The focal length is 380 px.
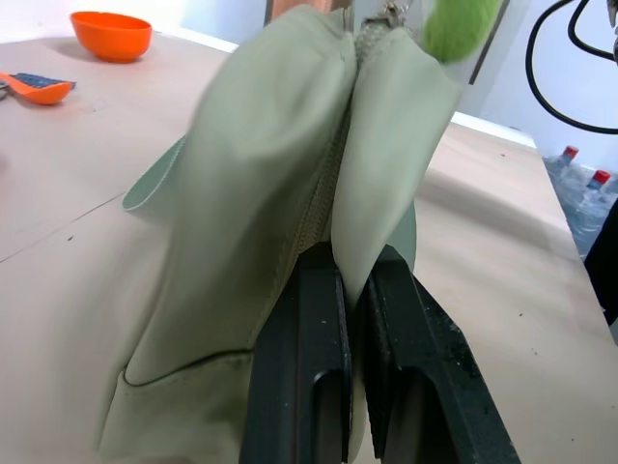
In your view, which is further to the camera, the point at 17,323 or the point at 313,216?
the point at 17,323

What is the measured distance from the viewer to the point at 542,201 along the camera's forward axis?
46.7 cm

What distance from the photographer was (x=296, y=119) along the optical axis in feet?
0.281

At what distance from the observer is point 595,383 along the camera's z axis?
0.787ft

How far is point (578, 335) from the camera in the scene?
0.275 meters

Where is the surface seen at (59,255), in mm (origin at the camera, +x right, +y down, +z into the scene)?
(-158, 16, 232)

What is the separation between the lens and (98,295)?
0.214 metres

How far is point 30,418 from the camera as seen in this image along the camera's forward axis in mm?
153

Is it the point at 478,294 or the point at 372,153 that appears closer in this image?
the point at 372,153

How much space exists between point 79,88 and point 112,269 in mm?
334

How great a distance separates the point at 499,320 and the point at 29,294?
0.298 meters

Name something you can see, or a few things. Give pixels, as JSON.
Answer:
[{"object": "orange bowl", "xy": [111, 33]}]

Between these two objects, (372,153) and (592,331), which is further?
(592,331)

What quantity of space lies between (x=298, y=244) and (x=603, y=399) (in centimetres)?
25.0

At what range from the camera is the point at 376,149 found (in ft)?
0.249

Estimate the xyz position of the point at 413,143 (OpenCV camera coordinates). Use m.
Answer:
(0.021, -0.018, 0.079)

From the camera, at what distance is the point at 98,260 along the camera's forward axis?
0.767 feet

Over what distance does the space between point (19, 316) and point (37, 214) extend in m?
0.095
